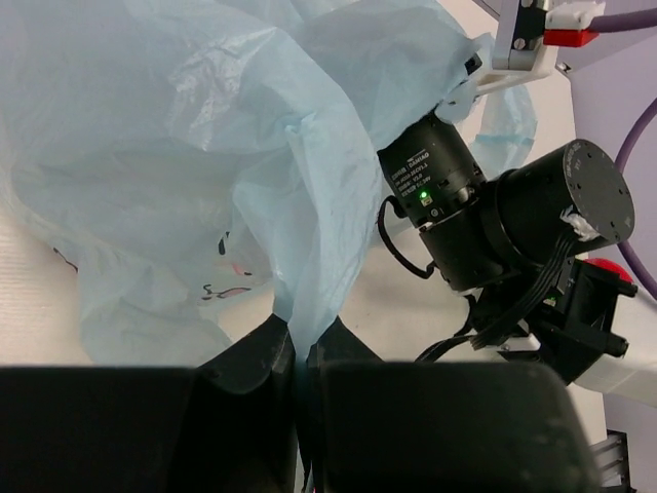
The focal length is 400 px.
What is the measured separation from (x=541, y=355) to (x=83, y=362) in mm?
287

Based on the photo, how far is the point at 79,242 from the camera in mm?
246

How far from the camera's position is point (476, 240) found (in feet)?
0.783

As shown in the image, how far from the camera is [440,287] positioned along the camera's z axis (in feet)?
1.543

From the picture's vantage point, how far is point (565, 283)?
23.4cm

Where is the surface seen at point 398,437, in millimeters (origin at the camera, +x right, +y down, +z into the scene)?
(6, 14, 31)

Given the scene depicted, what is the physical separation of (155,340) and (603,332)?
0.285 meters

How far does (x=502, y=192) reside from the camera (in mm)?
223

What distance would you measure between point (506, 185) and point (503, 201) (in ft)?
0.033

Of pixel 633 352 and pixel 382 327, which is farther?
pixel 382 327

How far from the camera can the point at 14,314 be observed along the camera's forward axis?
0.234 metres

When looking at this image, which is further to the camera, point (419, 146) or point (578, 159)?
point (419, 146)

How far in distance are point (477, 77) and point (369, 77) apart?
0.203 ft

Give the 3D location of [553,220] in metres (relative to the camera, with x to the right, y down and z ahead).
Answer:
(0.116, -0.016, 0.201)

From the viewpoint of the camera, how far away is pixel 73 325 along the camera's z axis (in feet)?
0.821

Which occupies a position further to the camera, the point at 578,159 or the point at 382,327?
the point at 382,327

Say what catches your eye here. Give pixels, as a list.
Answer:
- bag (154, 134)

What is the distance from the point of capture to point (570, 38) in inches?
7.51
